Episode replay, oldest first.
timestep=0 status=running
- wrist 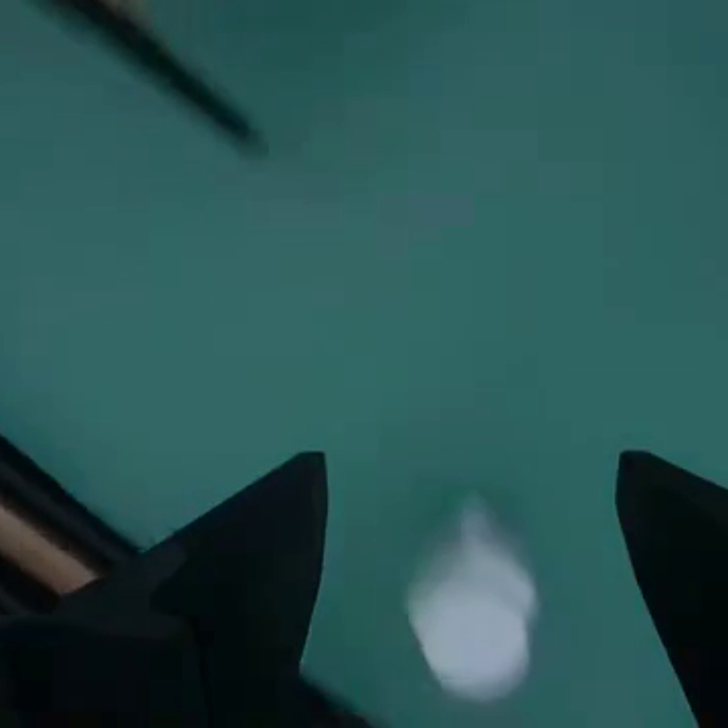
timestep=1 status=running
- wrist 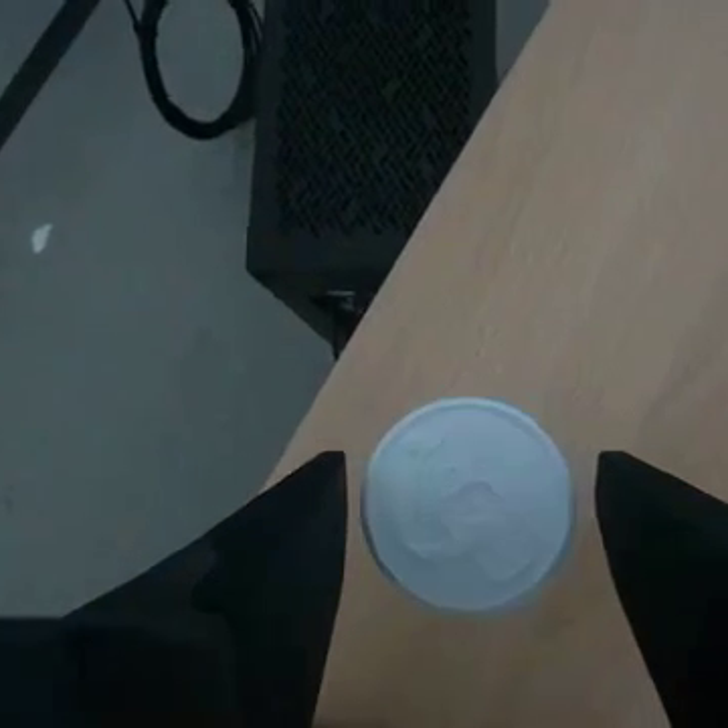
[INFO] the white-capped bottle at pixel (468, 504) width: 33 mm.
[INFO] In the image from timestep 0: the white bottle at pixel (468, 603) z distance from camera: 330 mm.
